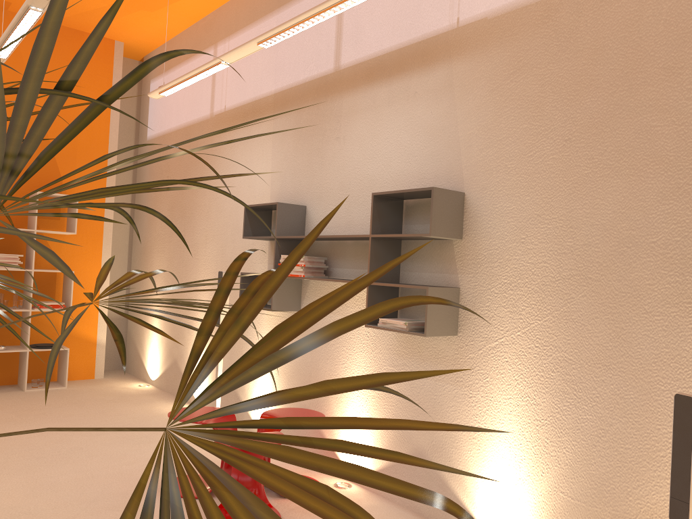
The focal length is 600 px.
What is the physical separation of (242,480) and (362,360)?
1.04m

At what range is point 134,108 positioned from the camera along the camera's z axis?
7.48 metres

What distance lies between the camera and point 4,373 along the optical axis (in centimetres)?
619

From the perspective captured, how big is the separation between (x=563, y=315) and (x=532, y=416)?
519mm

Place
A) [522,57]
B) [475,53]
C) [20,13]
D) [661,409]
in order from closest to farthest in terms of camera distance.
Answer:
[661,409], [522,57], [475,53], [20,13]

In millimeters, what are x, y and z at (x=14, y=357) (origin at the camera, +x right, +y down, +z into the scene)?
(-3455, 1018, 6247)

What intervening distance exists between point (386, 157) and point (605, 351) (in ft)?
5.92

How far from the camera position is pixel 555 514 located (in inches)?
110

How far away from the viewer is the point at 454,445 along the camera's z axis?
327cm

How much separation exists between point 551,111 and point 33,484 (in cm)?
361

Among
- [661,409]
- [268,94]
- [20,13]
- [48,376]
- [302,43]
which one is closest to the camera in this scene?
[48,376]

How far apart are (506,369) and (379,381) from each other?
6.99 ft

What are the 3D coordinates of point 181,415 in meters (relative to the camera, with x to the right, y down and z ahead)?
(-0.28, 0.26, 1.02)

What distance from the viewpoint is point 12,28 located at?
12.6ft

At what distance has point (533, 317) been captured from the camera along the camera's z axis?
293 cm

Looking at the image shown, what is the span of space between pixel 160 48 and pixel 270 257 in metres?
3.55

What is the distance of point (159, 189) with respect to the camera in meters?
1.43

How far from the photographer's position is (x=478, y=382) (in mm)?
3166

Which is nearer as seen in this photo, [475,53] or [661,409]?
[661,409]

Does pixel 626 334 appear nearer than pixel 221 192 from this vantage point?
No

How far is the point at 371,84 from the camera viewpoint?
3972 mm

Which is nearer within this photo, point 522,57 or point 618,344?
point 618,344

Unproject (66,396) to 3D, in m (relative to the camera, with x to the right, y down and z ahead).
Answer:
(-2.73, 1.34, 5.86)
